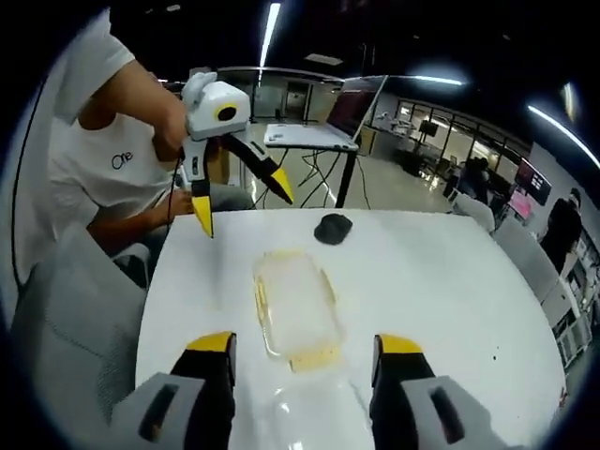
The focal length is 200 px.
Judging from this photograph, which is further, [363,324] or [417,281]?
[417,281]

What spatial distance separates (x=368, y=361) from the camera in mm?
215

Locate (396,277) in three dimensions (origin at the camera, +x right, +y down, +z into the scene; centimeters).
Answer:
(18.2, 7.6, 34.2)

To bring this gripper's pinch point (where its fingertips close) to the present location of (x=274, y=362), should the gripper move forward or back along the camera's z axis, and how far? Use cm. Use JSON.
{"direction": "forward", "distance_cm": 7.6}

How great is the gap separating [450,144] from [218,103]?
17.107 feet

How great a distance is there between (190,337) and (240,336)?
0.07 metres

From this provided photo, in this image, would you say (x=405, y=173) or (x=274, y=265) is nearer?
(x=274, y=265)

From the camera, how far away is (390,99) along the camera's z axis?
4088 mm

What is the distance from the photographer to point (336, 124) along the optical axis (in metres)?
0.62

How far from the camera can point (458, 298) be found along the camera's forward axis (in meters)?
0.31

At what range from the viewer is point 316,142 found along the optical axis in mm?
518

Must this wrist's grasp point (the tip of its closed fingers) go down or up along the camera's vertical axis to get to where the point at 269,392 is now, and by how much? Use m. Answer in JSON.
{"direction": "down", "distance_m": 0.120}

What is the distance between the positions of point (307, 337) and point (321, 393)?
8.0 cm

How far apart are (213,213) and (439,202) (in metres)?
3.53

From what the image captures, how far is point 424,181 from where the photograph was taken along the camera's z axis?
3.56 meters

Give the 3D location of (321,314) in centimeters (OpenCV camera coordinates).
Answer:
(2.8, 10.9, 26.6)

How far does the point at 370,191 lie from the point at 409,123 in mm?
3245

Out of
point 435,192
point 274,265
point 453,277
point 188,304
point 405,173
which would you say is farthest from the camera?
point 405,173

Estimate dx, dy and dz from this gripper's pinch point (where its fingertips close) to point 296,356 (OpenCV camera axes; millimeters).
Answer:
(-17, 91, 86)

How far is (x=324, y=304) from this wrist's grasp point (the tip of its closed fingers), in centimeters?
16.1

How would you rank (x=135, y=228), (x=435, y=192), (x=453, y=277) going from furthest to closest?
(x=435, y=192) > (x=135, y=228) > (x=453, y=277)

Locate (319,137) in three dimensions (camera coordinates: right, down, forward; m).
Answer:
(0.057, -0.320, 0.567)

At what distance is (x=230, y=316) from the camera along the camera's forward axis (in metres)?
0.24

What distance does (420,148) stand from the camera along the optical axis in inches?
145.70

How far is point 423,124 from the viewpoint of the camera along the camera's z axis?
324.3cm

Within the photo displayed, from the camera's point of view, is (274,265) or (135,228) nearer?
(274,265)

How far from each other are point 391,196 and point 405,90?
4.12 metres
